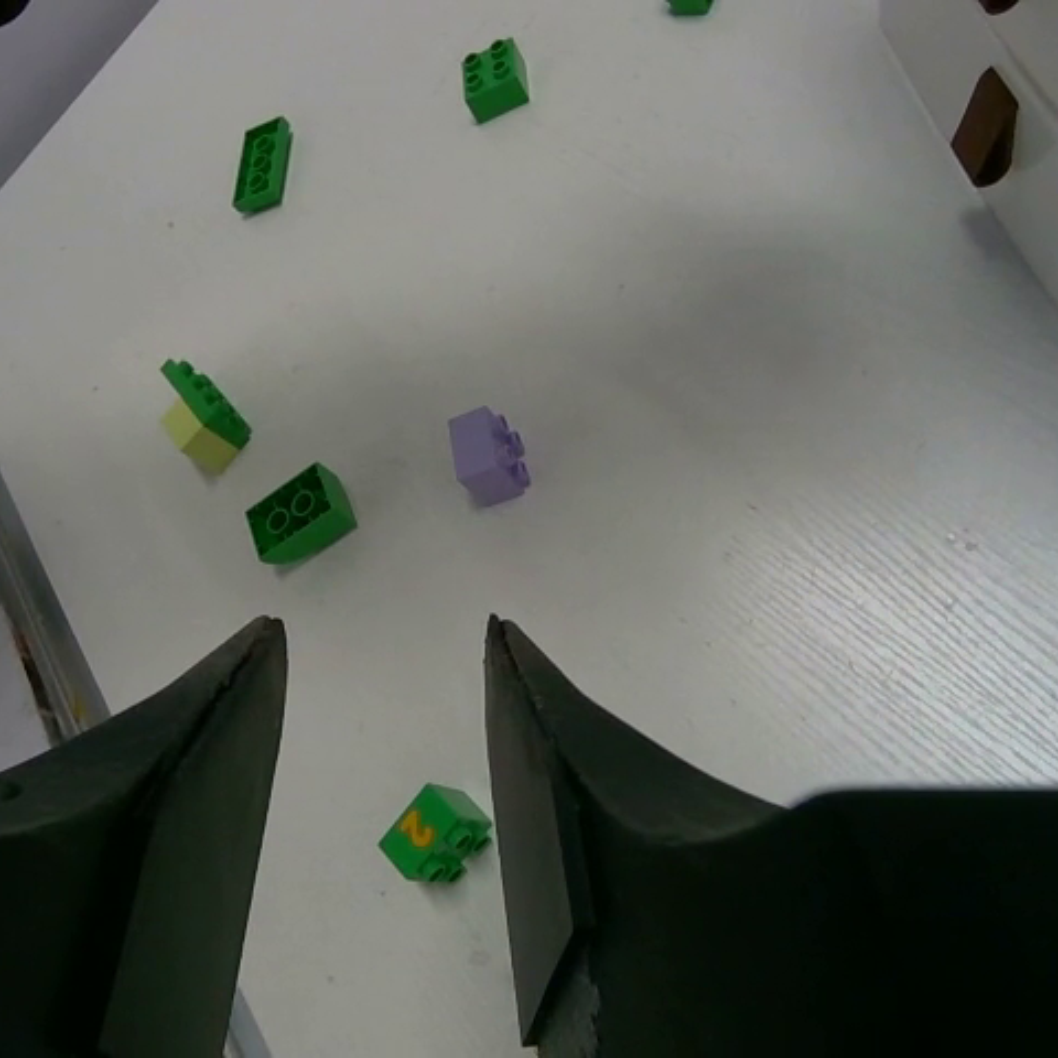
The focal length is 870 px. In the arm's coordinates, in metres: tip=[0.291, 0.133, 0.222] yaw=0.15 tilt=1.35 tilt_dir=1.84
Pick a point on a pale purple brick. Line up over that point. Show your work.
Pale purple brick: at (488, 450)
Going straight down, the gripper lands at: (666, 802)
Offset right in the picture ≈ -0.052 m
Offset up in the picture ≈ 0.144 m
Picture right, in the arm's axes = (cos(yaw), sin(yaw)) = (cos(0.15), sin(0.15)) = (0.989, 0.149)
Picture up, in the arm's axes = (-sin(yaw), cos(yaw)) = (-0.149, 0.989)
Move = offset right × picture right + offset up × picture up = -0.052 × (0.989, 0.149) + 0.144 × (-0.149, 0.989) = (-0.073, 0.135) m
Target = tip + move = (0.291, 0.133) + (-0.073, 0.135) = (0.218, 0.268) m
Length of the move = √((-0.073)² + 0.135²) = 0.153 m
Lined up before moving (within 0.02 m)? 0.153 ≥ 0.02, so no
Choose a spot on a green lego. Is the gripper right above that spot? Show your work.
Green lego: at (497, 76)
Going straight down, the gripper lands at: (666, 802)
Offset right in the picture ≈ -0.040 m
Offset up in the picture ≈ 0.378 m
Picture right, in the arm's axes = (cos(yaw), sin(yaw)) = (cos(0.15), sin(0.15)) = (0.989, 0.149)
Picture up, in the arm's axes = (-sin(yaw), cos(yaw)) = (-0.149, 0.989)
Move = offset right × picture right + offset up × picture up = -0.040 × (0.989, 0.149) + 0.378 × (-0.149, 0.989) = (-0.096, 0.368) m
Target = tip + move = (0.291, 0.133) + (-0.096, 0.368) = (0.195, 0.501) m
Length of the move = √((-0.096)² + 0.368²) = 0.380 m
Lined up (within 0.02 m)? 0.380 ≥ 0.02, so no
